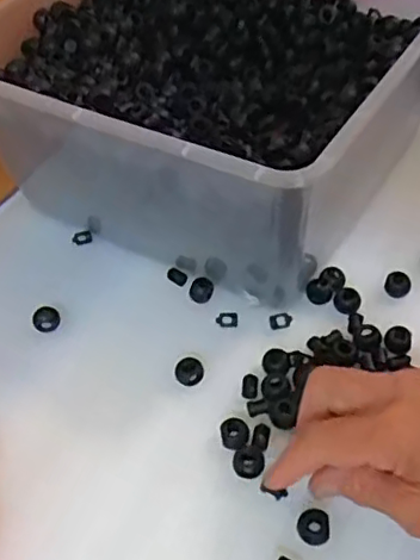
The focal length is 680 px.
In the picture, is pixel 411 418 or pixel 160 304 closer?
pixel 411 418

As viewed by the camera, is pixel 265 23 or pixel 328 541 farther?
pixel 265 23

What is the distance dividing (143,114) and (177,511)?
25.4 cm

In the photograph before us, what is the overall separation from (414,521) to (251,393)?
0.444 feet

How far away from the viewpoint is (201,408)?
16.51 inches

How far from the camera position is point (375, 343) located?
0.423 meters

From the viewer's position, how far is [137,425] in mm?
423

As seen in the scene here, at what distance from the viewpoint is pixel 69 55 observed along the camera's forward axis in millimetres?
491

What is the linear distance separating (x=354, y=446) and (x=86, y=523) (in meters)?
0.171

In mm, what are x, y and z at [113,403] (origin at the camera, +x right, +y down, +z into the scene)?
(-61, 78, 434)

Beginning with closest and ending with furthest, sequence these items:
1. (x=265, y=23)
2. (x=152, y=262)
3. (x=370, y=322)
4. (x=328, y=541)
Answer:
(x=328, y=541) < (x=370, y=322) < (x=152, y=262) < (x=265, y=23)

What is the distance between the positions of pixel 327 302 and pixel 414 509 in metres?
0.176

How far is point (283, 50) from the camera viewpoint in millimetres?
555

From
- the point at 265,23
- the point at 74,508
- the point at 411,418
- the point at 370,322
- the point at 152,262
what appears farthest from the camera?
the point at 265,23

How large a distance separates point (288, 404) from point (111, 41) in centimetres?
30.1

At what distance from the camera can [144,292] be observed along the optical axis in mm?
482

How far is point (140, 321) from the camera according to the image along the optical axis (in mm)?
468

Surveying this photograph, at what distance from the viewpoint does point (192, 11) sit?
1.815 ft

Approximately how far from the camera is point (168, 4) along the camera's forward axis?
0.561 m

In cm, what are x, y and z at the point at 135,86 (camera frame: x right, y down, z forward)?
(-5.4, -14.2, 49.2)

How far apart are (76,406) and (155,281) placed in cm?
10.6

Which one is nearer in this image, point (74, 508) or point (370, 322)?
point (74, 508)

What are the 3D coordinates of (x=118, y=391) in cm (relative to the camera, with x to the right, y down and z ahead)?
(-5.9, 7.2, 43.8)
